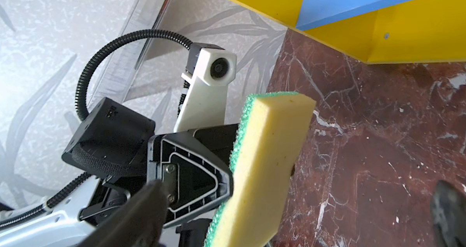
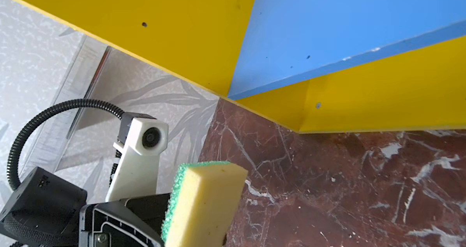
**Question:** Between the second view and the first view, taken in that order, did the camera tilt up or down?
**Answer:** Down.

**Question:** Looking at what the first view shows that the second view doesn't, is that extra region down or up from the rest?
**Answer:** Down.

